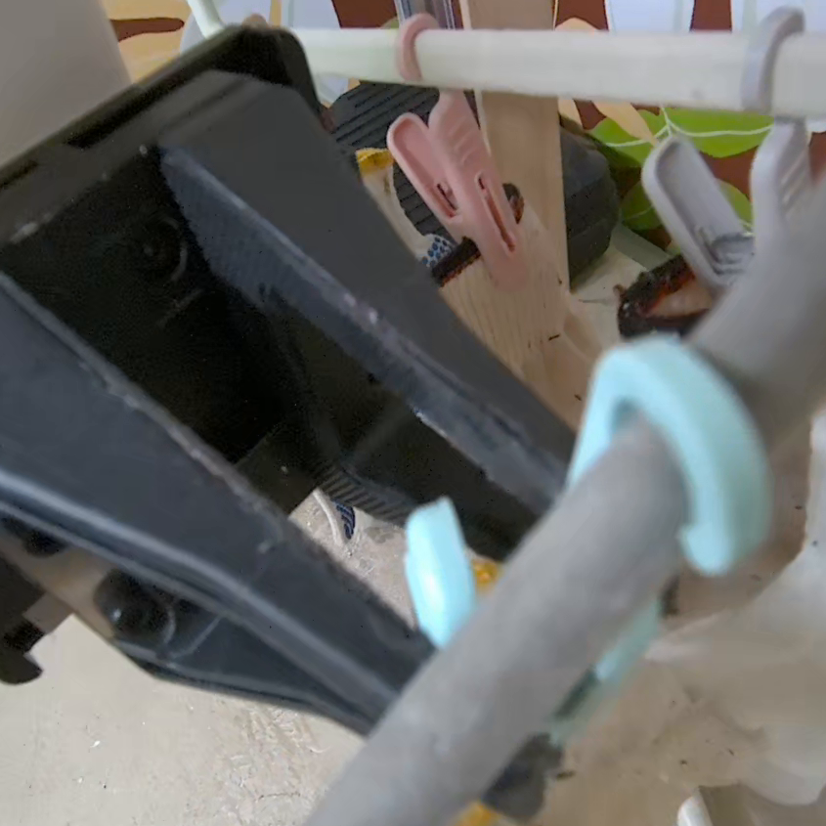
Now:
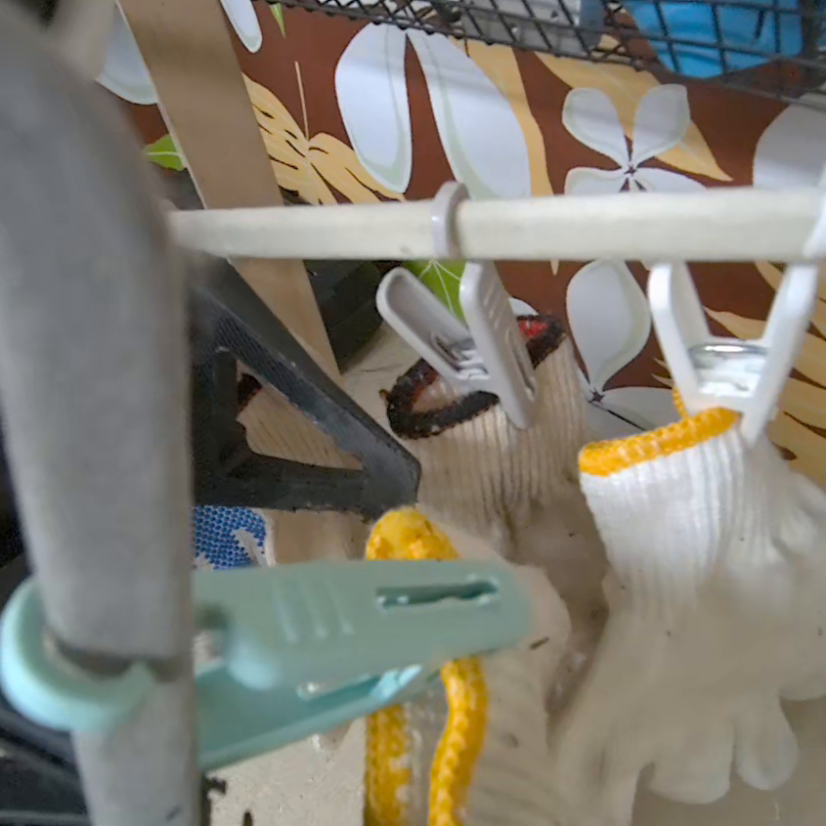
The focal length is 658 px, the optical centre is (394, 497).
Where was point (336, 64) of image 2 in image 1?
out of view
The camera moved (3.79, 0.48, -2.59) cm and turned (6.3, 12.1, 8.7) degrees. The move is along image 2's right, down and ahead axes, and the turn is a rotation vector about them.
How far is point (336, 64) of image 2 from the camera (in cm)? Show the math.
Match in image 1: out of view, so can't triangulate
Depth ≈ 48.0 cm
